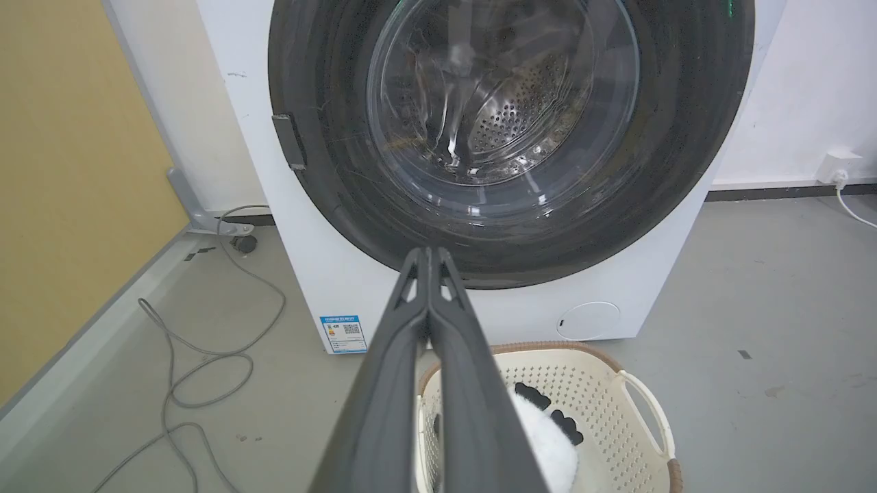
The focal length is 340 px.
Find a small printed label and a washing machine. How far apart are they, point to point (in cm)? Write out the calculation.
Small printed label: pixel (342, 327), depth ≈ 61.8 cm
Washing machine: pixel (497, 129), depth ≈ 45.0 cm
Offset in the image plane ≈ 40.2 cm
Depth offset = 61.8 - 45.0 = 16.8 cm
Total distance = √(offset in the image plane² + depth offset²) = √(40.2² + 16.8²) = 43.6 cm
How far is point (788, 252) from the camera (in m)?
0.862
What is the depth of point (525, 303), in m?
0.589
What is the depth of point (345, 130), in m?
0.392
